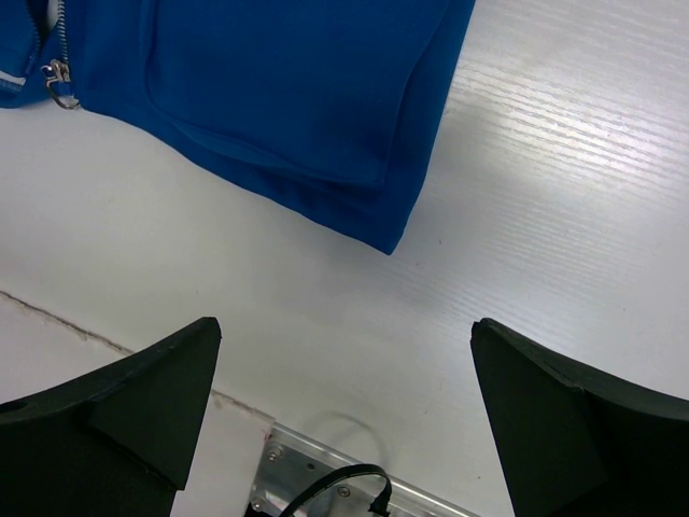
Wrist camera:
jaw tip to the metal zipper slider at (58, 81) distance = 273 mm
